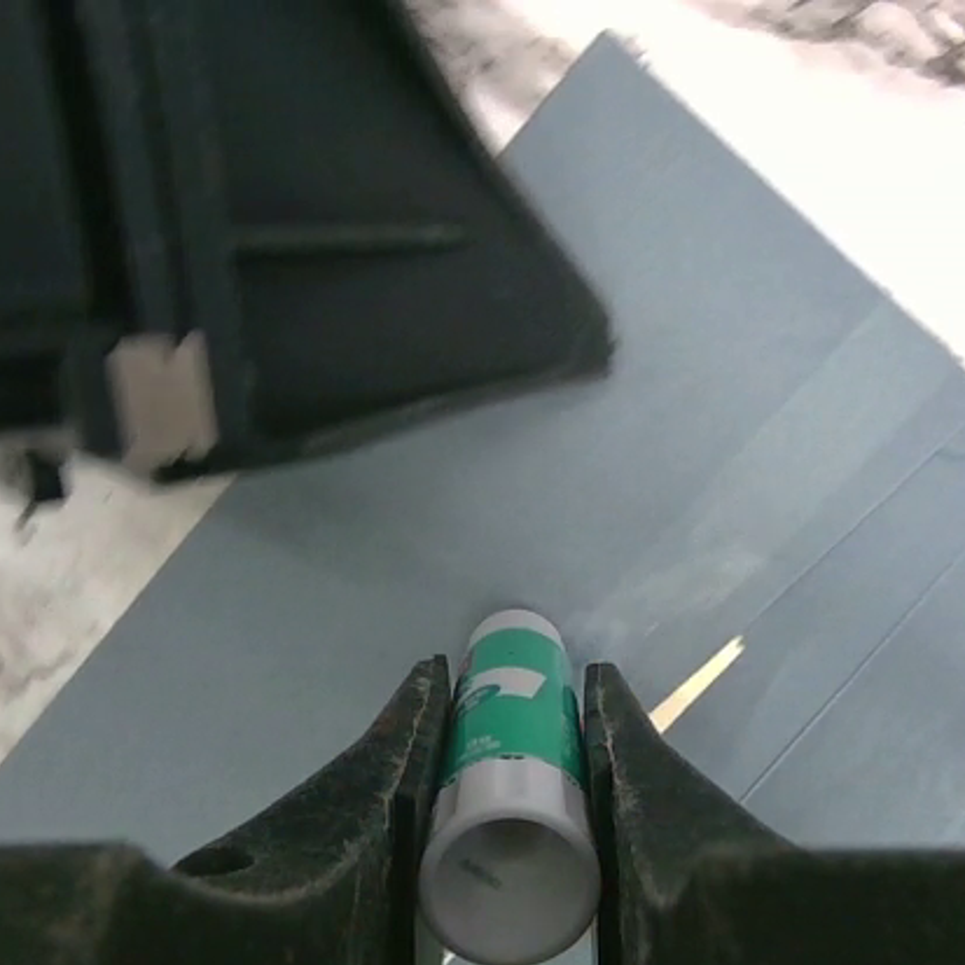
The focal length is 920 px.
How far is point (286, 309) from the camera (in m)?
0.11
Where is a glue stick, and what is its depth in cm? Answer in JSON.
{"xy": [510, 882], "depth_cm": 9.7}
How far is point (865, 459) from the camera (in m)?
0.17
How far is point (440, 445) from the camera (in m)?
0.16
